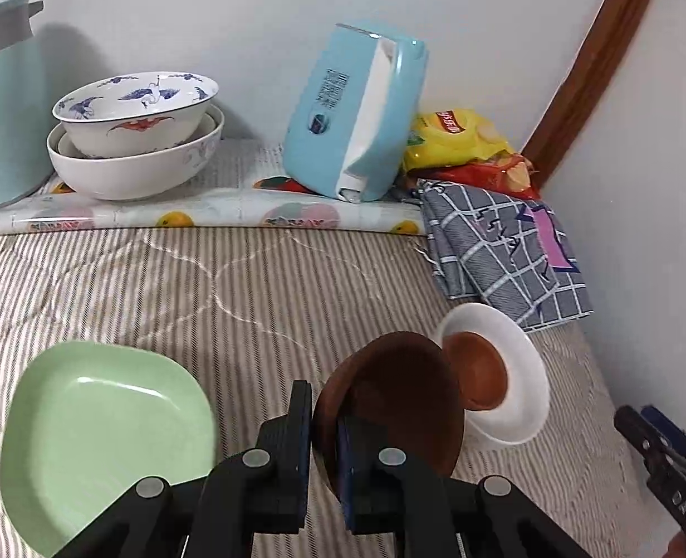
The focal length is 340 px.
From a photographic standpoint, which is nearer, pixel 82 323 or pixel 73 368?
pixel 73 368

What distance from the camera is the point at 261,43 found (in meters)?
0.35

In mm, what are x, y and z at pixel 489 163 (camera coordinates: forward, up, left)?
(443, 169, -213)

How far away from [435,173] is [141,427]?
1.504ft

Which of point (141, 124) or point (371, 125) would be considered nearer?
point (141, 124)

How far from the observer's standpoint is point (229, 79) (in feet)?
1.24

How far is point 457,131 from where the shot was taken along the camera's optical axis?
1.455 feet

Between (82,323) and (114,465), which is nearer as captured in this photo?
(114,465)

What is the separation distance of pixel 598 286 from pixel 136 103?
77.6 centimetres

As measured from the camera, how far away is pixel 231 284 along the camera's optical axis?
0.28 meters

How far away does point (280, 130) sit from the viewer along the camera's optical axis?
0.46 metres

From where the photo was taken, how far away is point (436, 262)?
37.3 centimetres

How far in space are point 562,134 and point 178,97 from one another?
2.181 feet

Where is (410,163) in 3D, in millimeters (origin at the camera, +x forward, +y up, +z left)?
(436, 155, -91)

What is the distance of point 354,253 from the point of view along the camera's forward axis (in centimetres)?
35.6

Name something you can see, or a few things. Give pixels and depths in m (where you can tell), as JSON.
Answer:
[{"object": "pale blue jug", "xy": [0, 101]}, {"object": "blue tissue box", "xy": [354, 117], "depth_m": 0.318}, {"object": "green plate", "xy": [103, 441], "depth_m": 0.158}, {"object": "dark brown saucer", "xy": [398, 396], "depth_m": 0.135}]

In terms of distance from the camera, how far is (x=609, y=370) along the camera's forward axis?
46.2cm

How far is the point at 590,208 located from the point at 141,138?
69.5 centimetres
